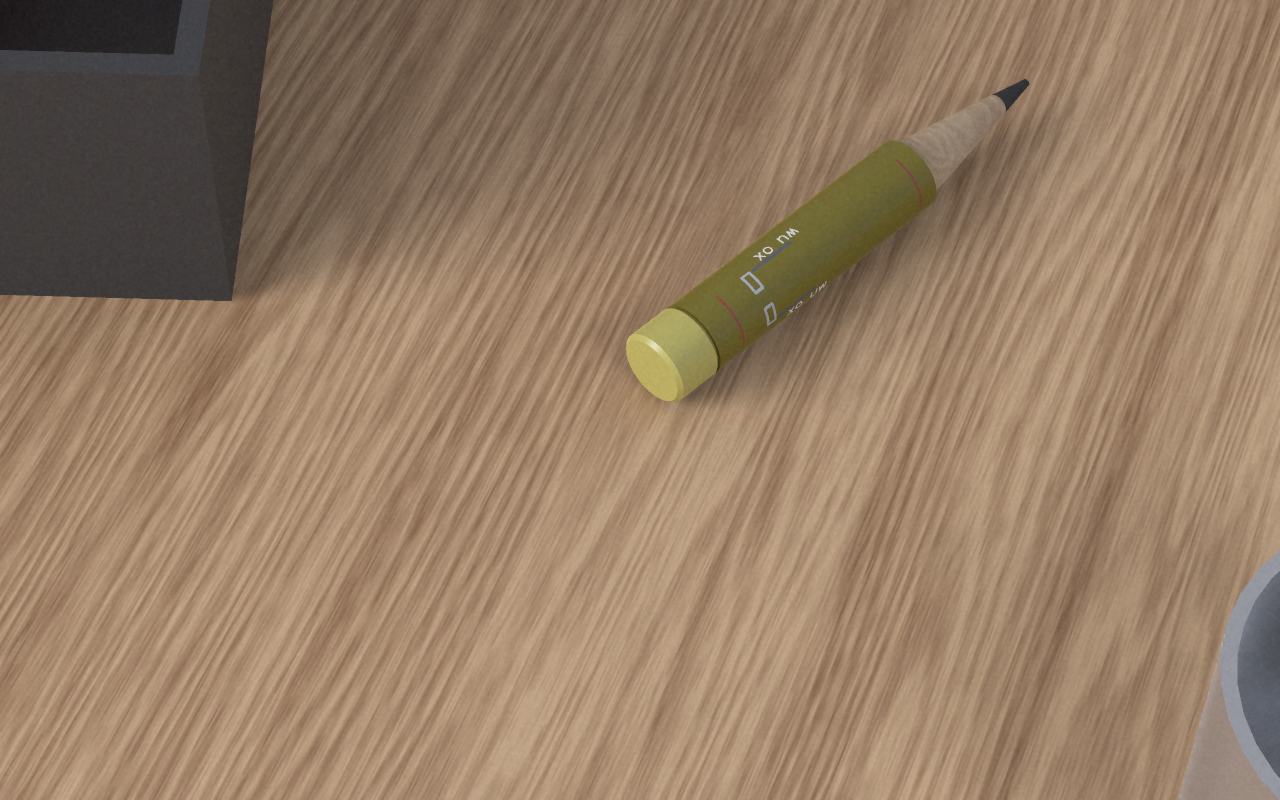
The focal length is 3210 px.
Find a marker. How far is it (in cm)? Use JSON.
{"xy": [805, 252], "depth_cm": 72.5}
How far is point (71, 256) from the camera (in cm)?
72.6
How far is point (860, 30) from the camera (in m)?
0.791
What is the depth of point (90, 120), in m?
0.690
